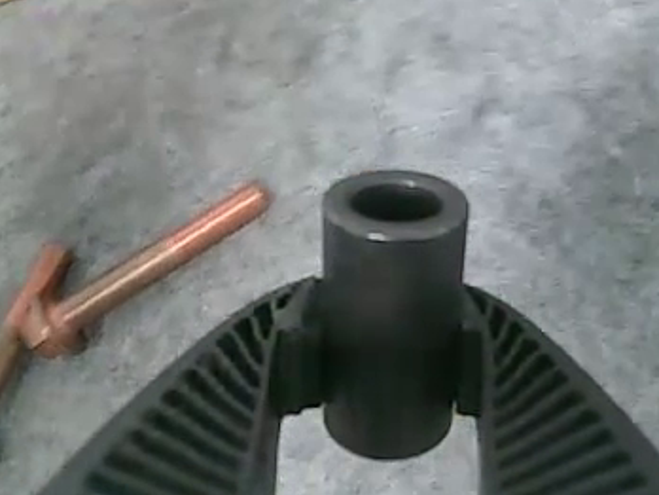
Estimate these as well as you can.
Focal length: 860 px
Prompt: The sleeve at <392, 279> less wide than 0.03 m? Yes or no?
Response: Yes

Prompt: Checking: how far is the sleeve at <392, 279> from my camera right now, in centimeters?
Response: 11.1 cm

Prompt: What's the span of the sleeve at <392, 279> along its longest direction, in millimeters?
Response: 41 mm

